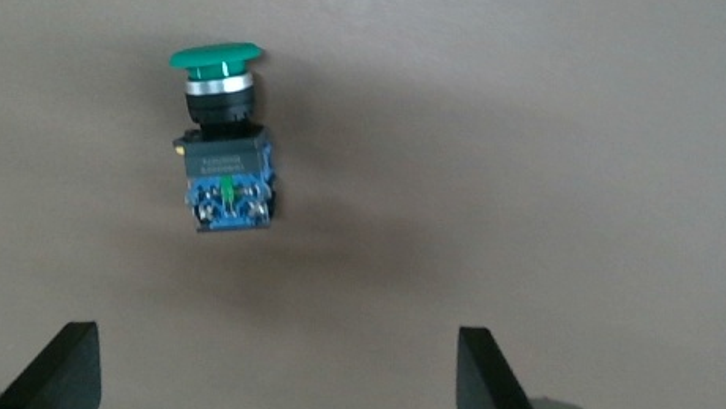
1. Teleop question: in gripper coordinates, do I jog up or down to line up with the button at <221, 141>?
Up
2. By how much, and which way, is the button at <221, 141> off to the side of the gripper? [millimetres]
Left by 31 mm
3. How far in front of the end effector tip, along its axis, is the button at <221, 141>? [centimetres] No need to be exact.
Approx. 10 cm
